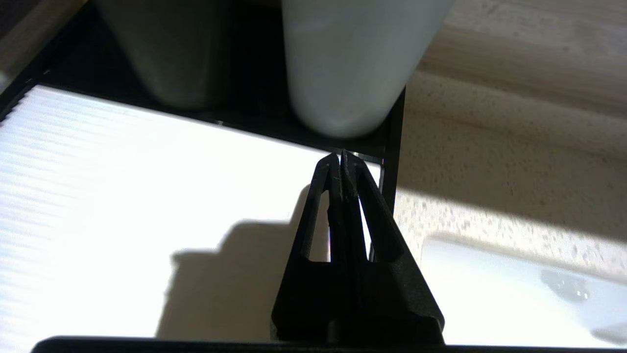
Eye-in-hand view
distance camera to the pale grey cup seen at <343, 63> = 5.5 in
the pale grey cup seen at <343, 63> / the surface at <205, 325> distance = 4.9 in
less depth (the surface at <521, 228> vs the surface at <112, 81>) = the surface at <112, 81>
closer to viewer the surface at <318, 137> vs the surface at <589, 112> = the surface at <318, 137>
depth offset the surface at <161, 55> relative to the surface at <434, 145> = -4.5 in
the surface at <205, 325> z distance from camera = 5.0 in
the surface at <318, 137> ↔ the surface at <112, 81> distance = 4.7 in
